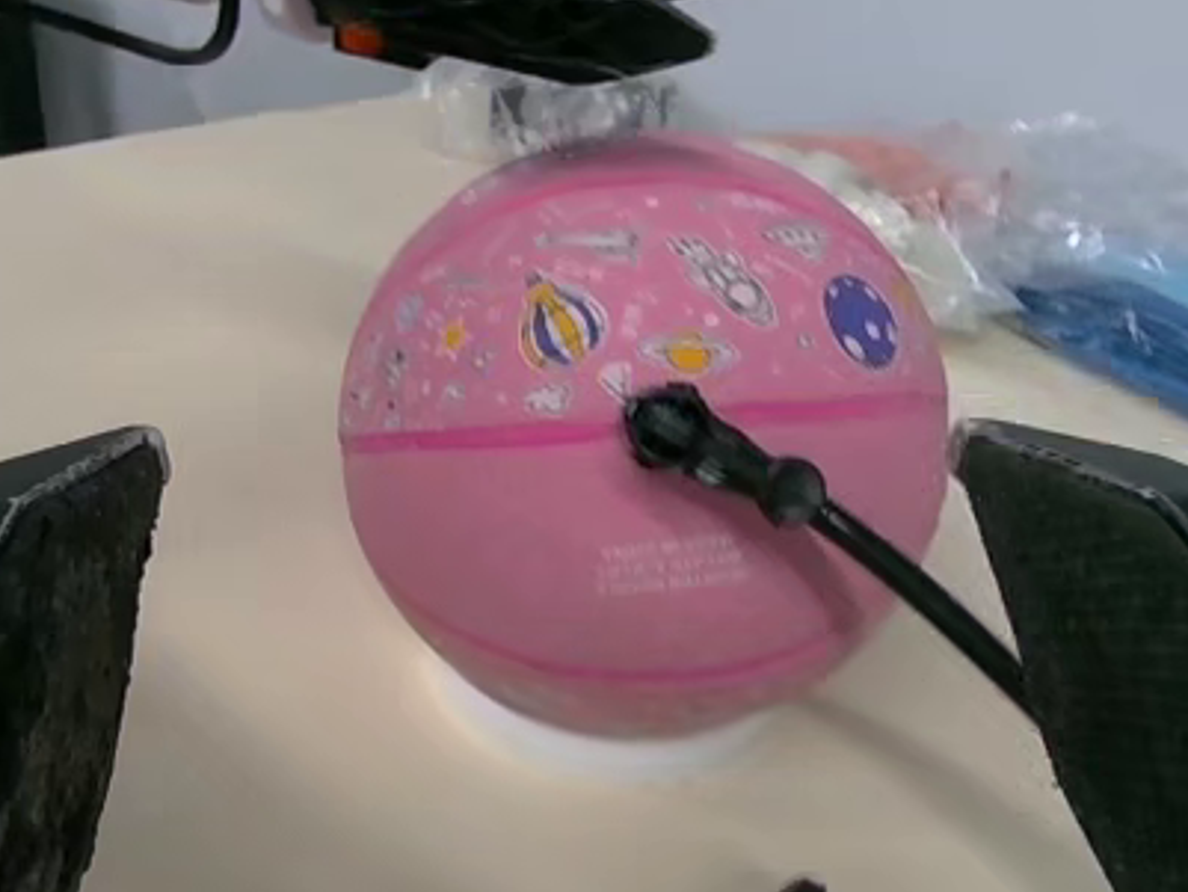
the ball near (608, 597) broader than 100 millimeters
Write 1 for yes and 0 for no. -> 1
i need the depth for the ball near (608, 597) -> Around 27.5 centimeters.
